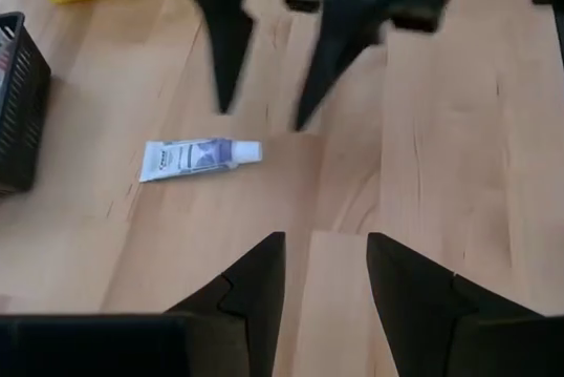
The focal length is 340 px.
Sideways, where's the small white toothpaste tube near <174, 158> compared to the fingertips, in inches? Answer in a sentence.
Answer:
Lining my fingers up with the small white toothpaste tube near <174, 158> takes a sideways move of 4.2 in to the left.
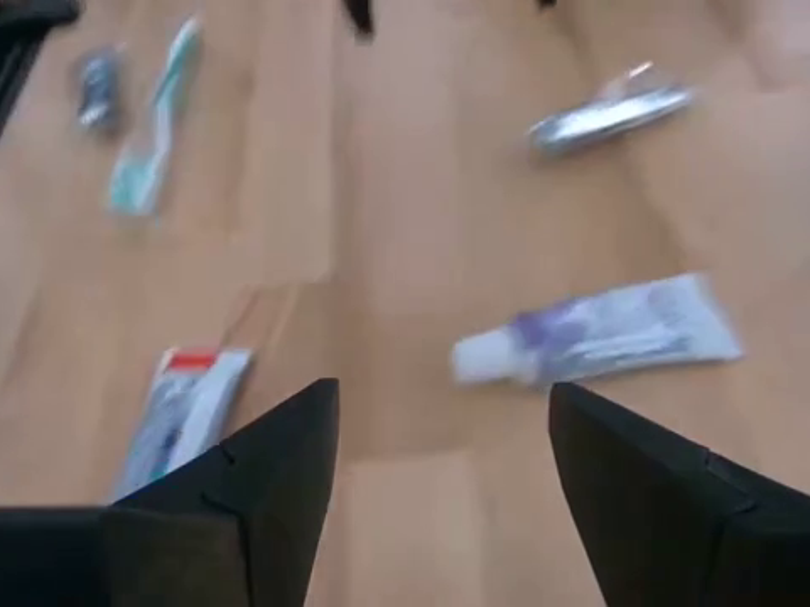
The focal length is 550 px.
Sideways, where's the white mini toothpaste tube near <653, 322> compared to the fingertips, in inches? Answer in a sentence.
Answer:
Lining my fingers up with the white mini toothpaste tube near <653, 322> takes a sideways move of 3.0 in to the right.
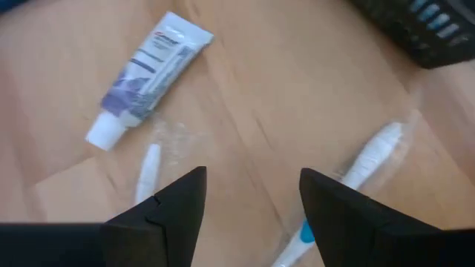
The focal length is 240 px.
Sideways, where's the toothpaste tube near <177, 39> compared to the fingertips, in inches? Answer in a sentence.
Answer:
Lining my fingers up with the toothpaste tube near <177, 39> takes a sideways move of 1.9 in to the left.
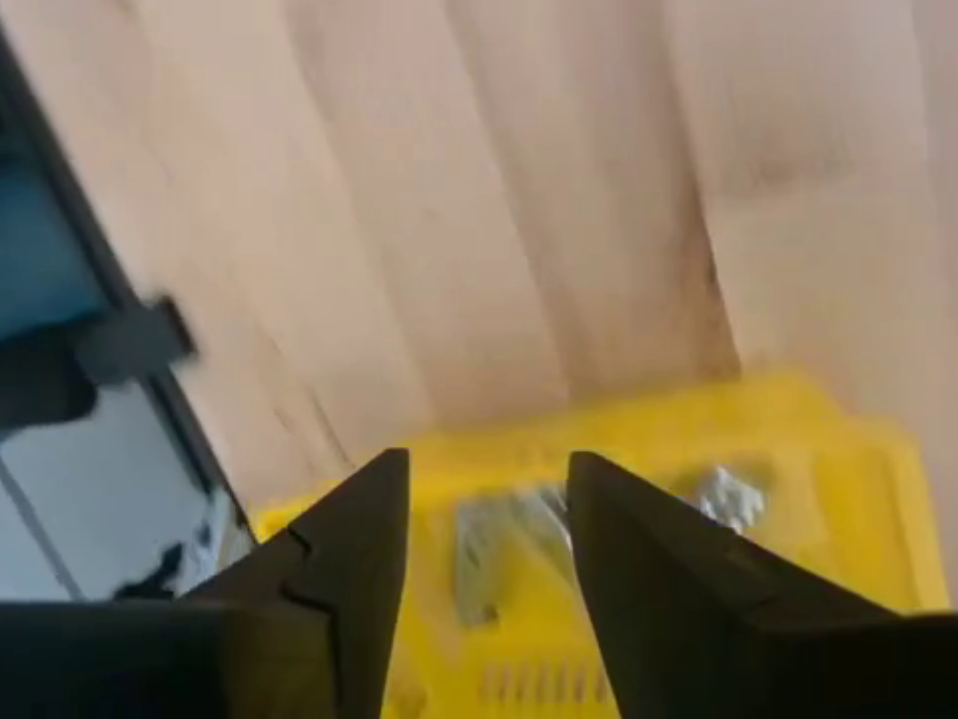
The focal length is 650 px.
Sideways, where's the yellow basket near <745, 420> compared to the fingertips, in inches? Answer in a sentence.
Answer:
Lining my fingers up with the yellow basket near <745, 420> takes a sideways move of 2.3 in to the right.
